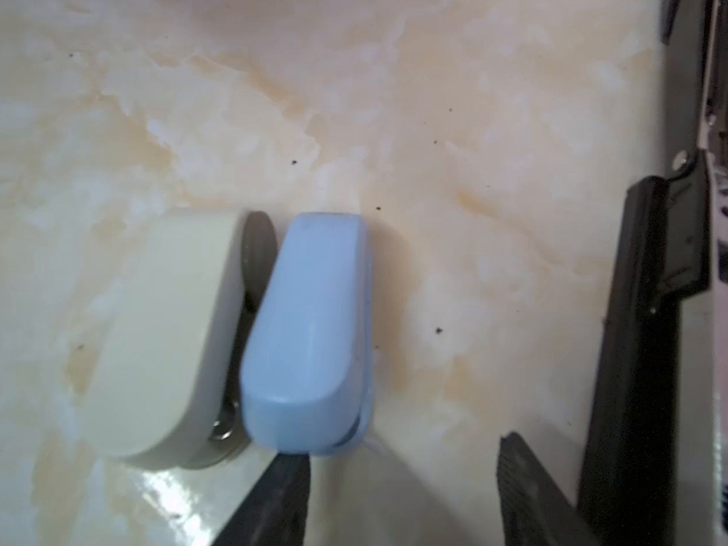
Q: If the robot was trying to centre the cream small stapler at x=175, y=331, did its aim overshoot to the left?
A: No.
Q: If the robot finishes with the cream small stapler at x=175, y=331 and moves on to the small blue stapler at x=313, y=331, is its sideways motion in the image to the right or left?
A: Right.
